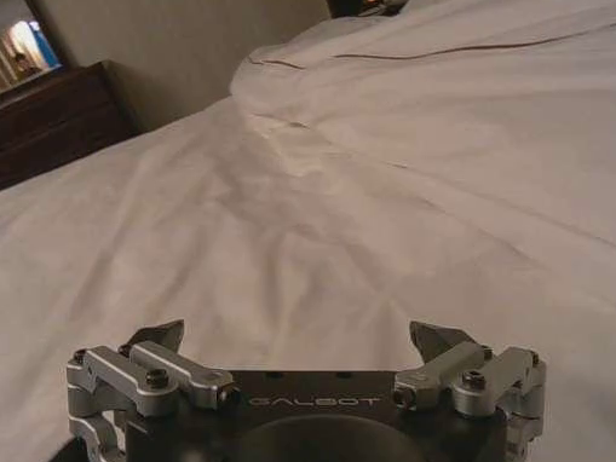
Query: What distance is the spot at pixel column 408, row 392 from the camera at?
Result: 12.3 cm
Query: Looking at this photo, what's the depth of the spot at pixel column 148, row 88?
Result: 311.5 cm
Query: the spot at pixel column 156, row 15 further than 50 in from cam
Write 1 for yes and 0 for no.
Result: 1
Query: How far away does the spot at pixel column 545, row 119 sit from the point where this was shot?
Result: 31.8 cm
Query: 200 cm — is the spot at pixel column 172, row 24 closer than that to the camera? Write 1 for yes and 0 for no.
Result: 0
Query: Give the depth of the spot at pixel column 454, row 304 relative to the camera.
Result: 31.2 cm
